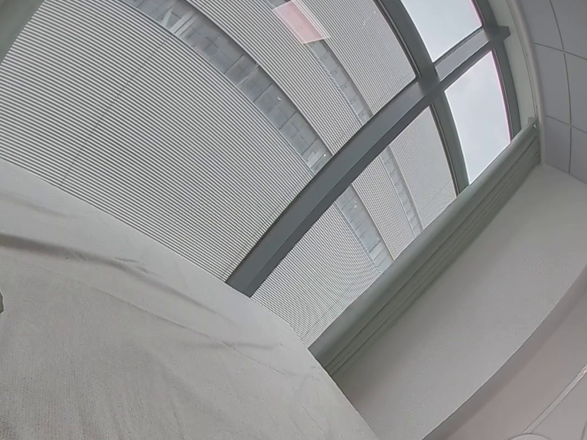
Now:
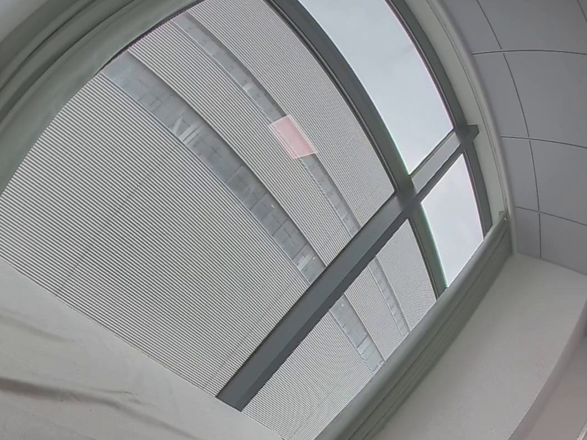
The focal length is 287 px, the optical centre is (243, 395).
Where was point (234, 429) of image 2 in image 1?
[244, 309]
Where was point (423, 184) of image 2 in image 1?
[448, 73]
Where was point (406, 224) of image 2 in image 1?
[426, 111]
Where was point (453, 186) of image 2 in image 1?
[481, 77]
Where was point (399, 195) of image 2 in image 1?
[420, 81]
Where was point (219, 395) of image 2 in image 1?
[227, 281]
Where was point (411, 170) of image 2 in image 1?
[434, 58]
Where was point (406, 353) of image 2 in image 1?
[422, 247]
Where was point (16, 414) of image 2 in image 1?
[21, 266]
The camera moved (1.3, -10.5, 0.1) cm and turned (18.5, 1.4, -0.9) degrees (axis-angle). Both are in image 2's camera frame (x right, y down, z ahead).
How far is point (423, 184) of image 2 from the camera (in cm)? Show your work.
Same point in image 1: (448, 73)
Lens distortion: too large to triangulate
Estimated depth ≈ 126.4 cm
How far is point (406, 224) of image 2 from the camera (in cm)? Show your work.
Same point in image 1: (426, 111)
Lens distortion: too large to triangulate
Estimated depth ≈ 140.2 cm
